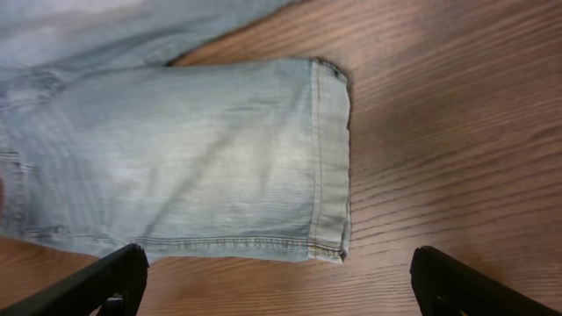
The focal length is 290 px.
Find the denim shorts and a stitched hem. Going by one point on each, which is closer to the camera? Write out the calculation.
Denim shorts: at (182, 161), depth ≈ 32.5 cm
Stitched hem: at (330, 223), depth ≈ 27.5 cm
Comparison: 27.5 < 32.5
Closer: stitched hem
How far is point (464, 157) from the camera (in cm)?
23.4
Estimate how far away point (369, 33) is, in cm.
23.2
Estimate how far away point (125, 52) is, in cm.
31.1
